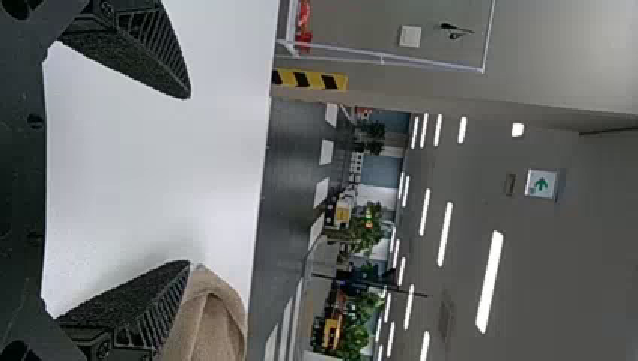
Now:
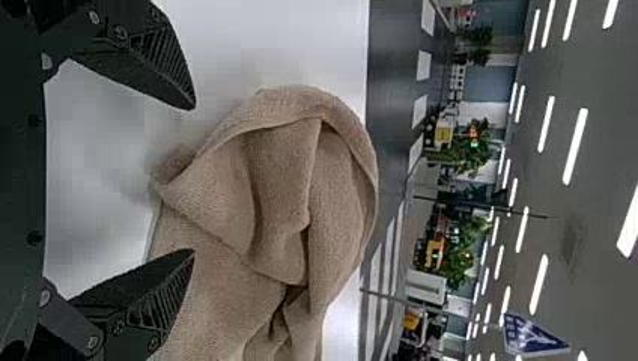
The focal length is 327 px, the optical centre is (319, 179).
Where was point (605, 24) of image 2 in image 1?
[460, 140]
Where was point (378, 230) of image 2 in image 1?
[274, 313]
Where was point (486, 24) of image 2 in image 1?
[380, 122]
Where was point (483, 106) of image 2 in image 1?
[377, 189]
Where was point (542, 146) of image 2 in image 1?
[422, 231]
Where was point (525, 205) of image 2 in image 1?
[411, 283]
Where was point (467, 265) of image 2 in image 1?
[362, 344]
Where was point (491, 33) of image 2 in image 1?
[384, 129]
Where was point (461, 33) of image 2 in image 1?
[359, 126]
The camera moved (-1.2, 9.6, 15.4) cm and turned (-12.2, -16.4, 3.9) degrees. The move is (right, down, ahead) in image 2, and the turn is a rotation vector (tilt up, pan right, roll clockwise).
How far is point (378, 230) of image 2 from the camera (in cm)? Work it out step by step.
In image 1: (274, 313)
Lens distortion: small
With the camera's turn undone = (274, 313) rotated by (12.2, 16.4, -3.9) degrees = (375, 237)
Shift in y = 237 - 230 = 7 px, too small to triangulate
Depth by eye ≈ 480.5 cm
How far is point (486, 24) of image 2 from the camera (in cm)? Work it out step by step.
In image 1: (380, 122)
Lens distortion: small
With the camera's turn undone = (380, 122) rotated by (12.2, 16.4, -3.9) degrees = (486, 27)
Shift in y = 27 - 24 = 3 px, too small to triangulate
Depth by eye ≈ 1170.0 cm
